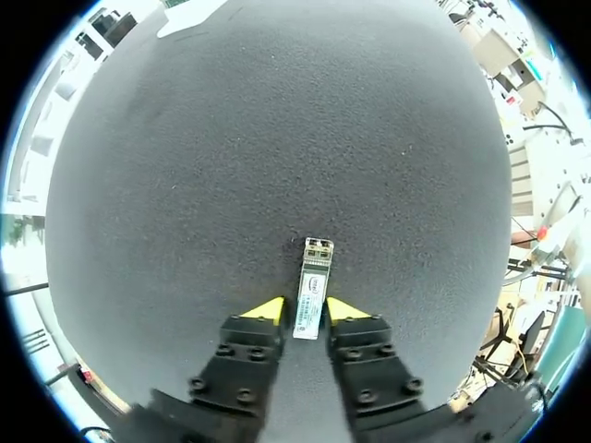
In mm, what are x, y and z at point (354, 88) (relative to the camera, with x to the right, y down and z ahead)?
(34, -94, 105)

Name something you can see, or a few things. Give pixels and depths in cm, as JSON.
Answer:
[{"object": "optical module", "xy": [311, 293], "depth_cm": 9.4}, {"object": "table", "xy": [278, 138], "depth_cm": 10.3}]

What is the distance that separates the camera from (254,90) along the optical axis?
10.4 centimetres

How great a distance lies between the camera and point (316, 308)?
9.5 cm

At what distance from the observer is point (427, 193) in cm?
10.5

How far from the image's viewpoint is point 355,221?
103 mm

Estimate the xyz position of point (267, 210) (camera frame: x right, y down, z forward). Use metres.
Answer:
(-0.020, -0.008, 0.102)

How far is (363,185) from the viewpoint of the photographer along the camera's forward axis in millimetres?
104

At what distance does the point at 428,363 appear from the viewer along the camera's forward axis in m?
0.101

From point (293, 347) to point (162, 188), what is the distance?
12.9 cm

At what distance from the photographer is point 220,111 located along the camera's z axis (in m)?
0.102

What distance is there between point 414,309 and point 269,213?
10.7 centimetres

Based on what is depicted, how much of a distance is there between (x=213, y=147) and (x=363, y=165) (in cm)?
9.0

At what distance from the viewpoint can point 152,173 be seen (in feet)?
0.327

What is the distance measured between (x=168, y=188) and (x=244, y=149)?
5.6 centimetres
